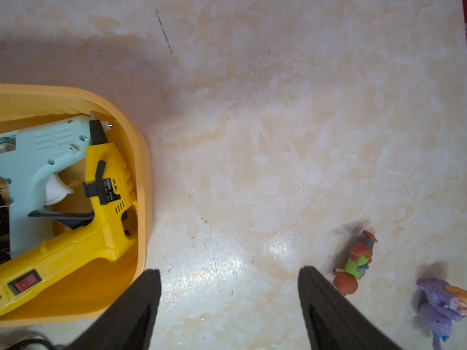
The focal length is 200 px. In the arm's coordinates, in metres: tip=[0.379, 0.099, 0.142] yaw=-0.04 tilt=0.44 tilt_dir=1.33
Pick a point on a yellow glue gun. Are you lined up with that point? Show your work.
Yellow glue gun: at (8, 285)
Where the gripper would land: (217, 214)
Offset right in the image ~ -0.156 m
Offset up in the image ~ -0.028 m
Image right, in the arm's axes = (cos(yaw), sin(yaw)) = (cos(-0.04), sin(-0.04)) = (0.999, -0.040)
Image up, in the arm's axes = (-sin(yaw), cos(yaw)) = (0.040, 0.999)
Move = offset right * image right + offset up * image up = -0.156 * (0.999, -0.040) + (-0.028) * (0.040, 0.999) = (-0.157, -0.022) m
Goal = tip + move = (0.379, 0.099) + (-0.157, -0.022) = (0.222, 0.077) m
Length of the move = sqrt((-0.157)**2 + (-0.022)**2) = 0.159 m
Lined up (within 0.02 m)? 0.159 >= 0.02, so no
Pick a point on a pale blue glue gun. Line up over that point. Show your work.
Pale blue glue gun: at (25, 156)
Where the gripper would land: (217, 214)
Offset right in the image ~ -0.173 m
Offset up in the image ~ 0.060 m
Image right, in the arm's axes = (cos(yaw), sin(yaw)) = (cos(-0.04), sin(-0.04)) = (0.999, -0.040)
Image up, in the arm's axes = (-sin(yaw), cos(yaw)) = (0.040, 0.999)
Move = offset right * image right + offset up * image up = -0.173 * (0.999, -0.040) + 0.060 * (0.040, 0.999) = (-0.170, 0.067) m
Goal = tip + move = (0.379, 0.099) + (-0.170, 0.067) = (0.209, 0.166) m
Length of the move = sqrt((-0.170)**2 + 0.067**2) = 0.183 m
Lined up before moving (within 0.02 m)? 0.183 >= 0.02, so no
